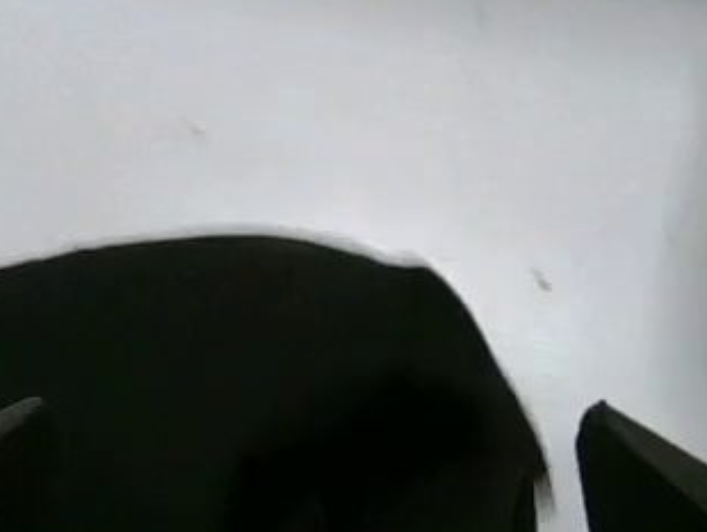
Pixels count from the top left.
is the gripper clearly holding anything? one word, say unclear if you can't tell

unclear

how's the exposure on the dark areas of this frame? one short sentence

The dark areas are underexposed, with very little detail visible.

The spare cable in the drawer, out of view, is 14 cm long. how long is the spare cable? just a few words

14 cm

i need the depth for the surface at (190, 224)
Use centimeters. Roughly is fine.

47 cm

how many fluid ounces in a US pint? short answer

16 fluid ounces

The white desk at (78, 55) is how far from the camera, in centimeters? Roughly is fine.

50 cm

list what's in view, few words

large black object, pale surface, gripper fingertips

